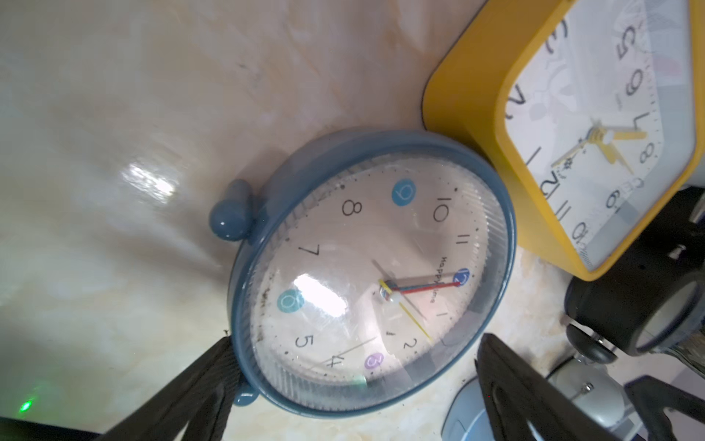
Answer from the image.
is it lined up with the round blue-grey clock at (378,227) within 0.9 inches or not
no

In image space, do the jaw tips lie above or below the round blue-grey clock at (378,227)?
below

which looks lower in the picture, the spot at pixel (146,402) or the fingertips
the spot at pixel (146,402)

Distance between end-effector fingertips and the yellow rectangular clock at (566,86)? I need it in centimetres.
12.7 centimetres

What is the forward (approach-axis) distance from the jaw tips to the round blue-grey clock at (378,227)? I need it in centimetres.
1.9 centimetres

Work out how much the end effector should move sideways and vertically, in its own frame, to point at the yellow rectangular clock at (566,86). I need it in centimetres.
right: 8.3 centimetres; up: 8.5 centimetres

